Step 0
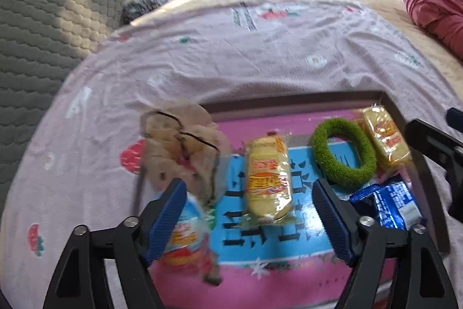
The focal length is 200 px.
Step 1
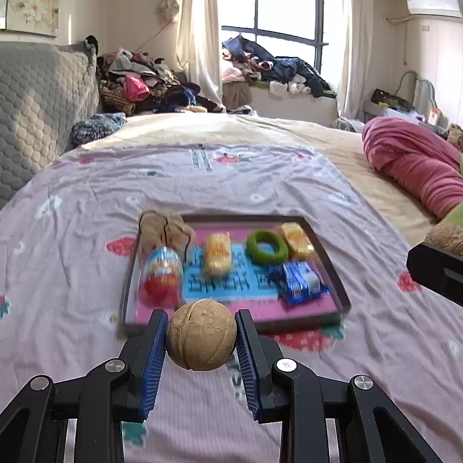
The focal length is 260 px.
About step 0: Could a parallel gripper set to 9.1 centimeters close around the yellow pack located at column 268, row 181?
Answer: Yes
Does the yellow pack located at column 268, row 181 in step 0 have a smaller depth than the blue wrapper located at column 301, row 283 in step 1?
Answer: Yes
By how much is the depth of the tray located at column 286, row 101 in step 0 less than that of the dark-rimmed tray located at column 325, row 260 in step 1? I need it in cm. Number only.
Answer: 15.1
